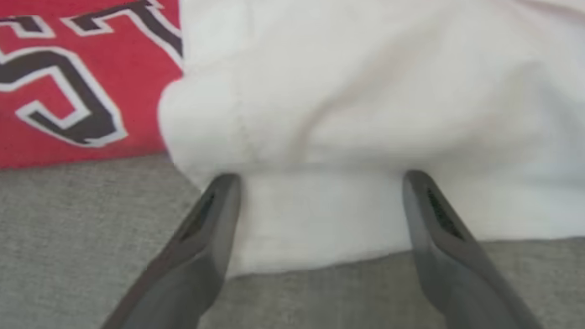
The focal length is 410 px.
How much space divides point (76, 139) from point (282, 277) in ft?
0.215

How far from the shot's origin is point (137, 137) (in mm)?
112

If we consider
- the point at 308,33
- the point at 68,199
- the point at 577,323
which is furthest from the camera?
the point at 68,199

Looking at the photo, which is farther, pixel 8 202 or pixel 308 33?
pixel 8 202

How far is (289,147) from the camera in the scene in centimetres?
10.1

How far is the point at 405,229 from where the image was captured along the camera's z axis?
0.327 ft

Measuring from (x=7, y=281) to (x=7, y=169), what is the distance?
0.115 ft

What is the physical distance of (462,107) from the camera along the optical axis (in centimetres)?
9.4

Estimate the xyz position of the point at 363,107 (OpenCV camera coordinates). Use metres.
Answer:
(0.017, -0.014, 0.098)

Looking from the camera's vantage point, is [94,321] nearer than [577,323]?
No

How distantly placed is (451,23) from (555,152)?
0.041 meters

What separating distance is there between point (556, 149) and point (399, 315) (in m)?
0.055

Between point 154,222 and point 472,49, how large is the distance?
9.5 centimetres

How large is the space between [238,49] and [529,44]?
0.239 ft

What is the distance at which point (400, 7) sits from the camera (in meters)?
0.103

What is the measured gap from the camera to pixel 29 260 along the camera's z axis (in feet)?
0.400

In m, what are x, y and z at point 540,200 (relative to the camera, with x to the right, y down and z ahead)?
(0.062, 0.009, 0.097)

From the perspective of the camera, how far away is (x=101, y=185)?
0.124 m

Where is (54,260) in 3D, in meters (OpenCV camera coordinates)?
(-0.066, 0.027, 0.120)

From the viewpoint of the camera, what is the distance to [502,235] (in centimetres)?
9.8

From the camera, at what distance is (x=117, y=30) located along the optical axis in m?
0.125

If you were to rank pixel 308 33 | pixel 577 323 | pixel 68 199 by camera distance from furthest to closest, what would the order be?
pixel 68 199 > pixel 308 33 > pixel 577 323

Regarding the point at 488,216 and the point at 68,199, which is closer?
the point at 488,216
